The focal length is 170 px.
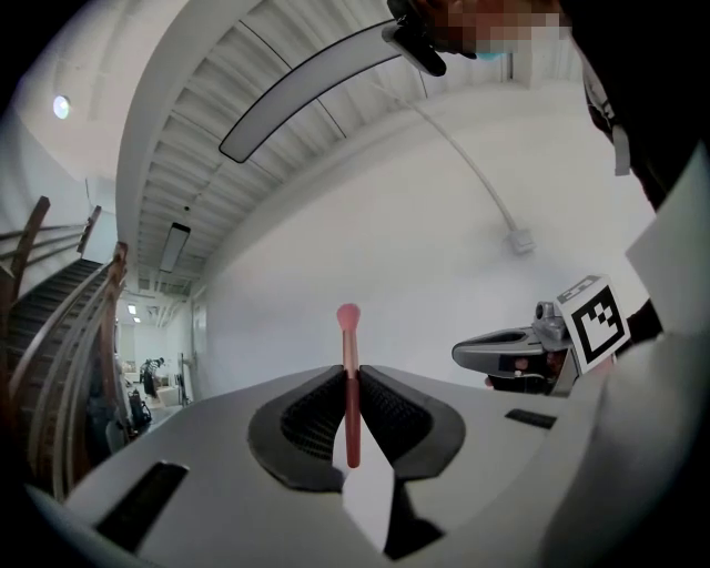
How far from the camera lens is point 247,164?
107.7 centimetres

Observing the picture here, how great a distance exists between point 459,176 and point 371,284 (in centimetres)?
66.8

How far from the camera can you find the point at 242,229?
5.264ft

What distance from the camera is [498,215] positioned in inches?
20.66

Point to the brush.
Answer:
[347,340]

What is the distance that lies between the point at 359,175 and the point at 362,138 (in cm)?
39.2

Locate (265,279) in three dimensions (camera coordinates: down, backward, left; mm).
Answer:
(-39, -1192, 652)

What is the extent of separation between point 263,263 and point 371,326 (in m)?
1.008

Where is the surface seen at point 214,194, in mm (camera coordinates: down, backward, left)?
(-860, -1224, 1310)

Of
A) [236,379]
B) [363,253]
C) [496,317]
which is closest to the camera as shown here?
[496,317]

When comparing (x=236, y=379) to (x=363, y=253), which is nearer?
(x=363, y=253)

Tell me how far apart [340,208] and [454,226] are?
629mm

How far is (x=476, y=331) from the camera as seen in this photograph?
0.521 metres

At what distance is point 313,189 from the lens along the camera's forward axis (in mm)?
1099

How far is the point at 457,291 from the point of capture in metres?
0.579

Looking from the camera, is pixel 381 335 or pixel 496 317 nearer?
pixel 496 317

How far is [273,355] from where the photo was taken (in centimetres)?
102.5

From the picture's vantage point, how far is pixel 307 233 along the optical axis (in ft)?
3.394
